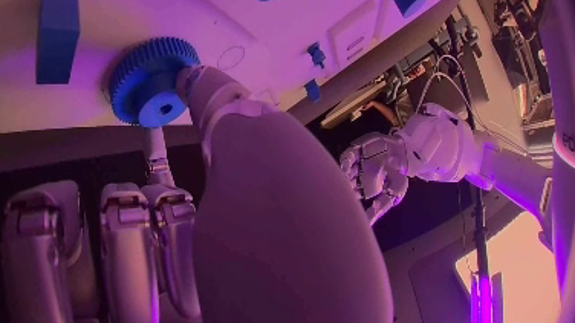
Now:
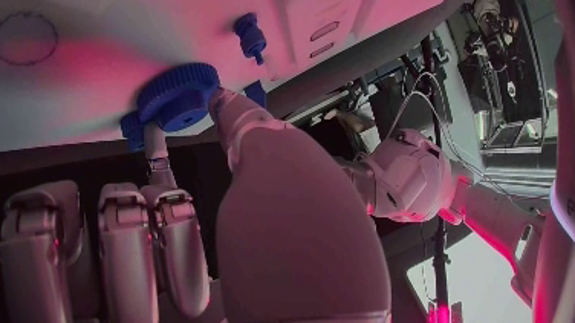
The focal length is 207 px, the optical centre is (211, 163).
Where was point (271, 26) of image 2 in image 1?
[325, 46]
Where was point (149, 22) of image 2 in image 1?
[275, 51]
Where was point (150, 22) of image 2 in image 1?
[275, 51]
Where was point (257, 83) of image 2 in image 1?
[313, 79]
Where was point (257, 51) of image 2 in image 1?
[320, 61]
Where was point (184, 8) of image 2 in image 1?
[290, 44]
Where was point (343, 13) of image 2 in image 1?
[365, 30]
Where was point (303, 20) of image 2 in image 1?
[342, 40]
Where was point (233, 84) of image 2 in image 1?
[299, 83]
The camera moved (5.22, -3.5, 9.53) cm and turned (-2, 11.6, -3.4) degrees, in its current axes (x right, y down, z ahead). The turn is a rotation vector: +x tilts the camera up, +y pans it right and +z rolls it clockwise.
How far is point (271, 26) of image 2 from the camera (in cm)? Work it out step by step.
Same point in image 1: (325, 46)
Lens distortion: too large to triangulate
Depth ~ 11.9 cm
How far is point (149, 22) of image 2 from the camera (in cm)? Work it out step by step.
Same point in image 1: (275, 51)
Lens distortion: too large to triangulate
Depth ~ 7.7 cm
